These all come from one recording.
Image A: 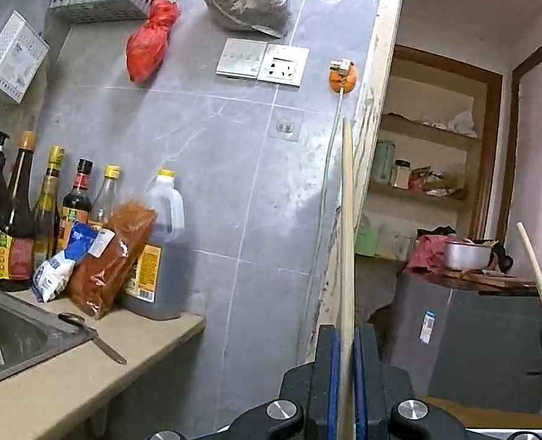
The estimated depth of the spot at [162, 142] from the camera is 0.720 metres.
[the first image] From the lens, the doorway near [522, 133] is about 1.574 metres away.
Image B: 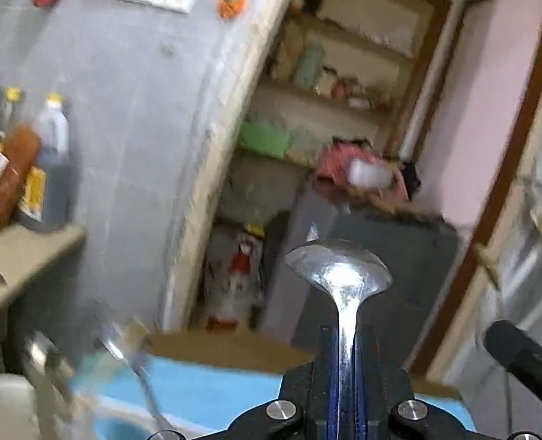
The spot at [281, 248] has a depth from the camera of 1.575 metres.
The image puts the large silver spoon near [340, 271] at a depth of 0.131 metres.
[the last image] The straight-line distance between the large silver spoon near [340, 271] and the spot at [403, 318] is 1.251 metres.
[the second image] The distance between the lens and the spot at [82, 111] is 0.669 metres.
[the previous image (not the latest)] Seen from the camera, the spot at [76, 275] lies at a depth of 0.573 metres.
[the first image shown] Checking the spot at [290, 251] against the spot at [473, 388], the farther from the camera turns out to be the spot at [473, 388].
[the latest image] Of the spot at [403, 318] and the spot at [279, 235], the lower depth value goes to the spot at [403, 318].
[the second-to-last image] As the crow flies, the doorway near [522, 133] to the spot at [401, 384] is 1.999 metres.
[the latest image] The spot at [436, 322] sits 0.966 metres from the camera.
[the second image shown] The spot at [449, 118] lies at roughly 1.559 metres from the camera.
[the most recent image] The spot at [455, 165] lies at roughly 1.411 metres from the camera.
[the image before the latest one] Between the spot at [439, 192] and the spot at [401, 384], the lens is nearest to the spot at [401, 384].
